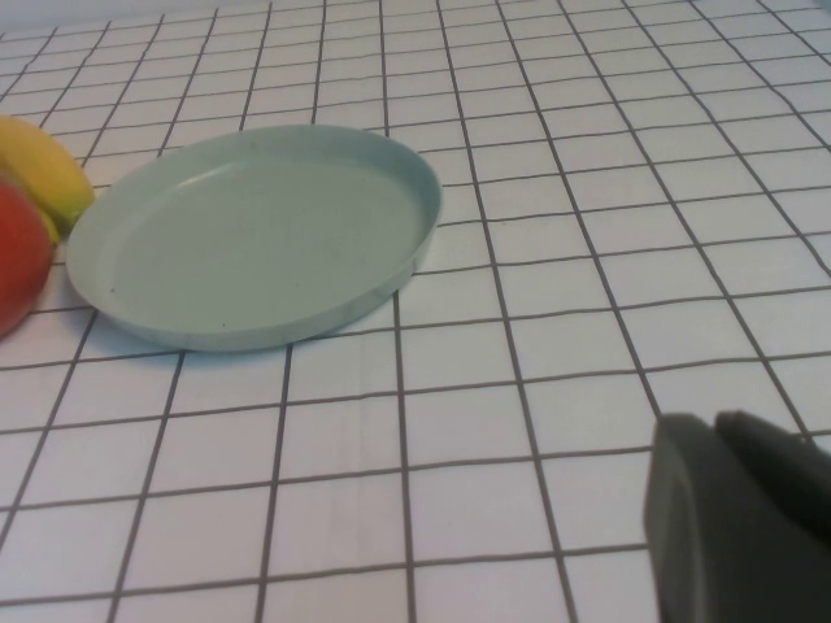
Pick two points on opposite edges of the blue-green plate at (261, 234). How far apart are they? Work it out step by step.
True size ≈ 19.5 cm
Opposite edges: (69, 277), (441, 203)
Size in the image = √((441 - 69)² + (277 - 203)²) = 379 px
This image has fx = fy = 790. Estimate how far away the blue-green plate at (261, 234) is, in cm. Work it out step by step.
Depth = focal length × true size / size in the image = 790 × 19.5 / 379 = 40.6 cm
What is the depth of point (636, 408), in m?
0.320
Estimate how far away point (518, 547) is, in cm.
27.4
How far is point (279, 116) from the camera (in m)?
0.578
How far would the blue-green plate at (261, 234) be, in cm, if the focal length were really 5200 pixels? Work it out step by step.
Depth = focal length × true size / size in the image = 5200 × 19.5 / 379 = 267.5 cm
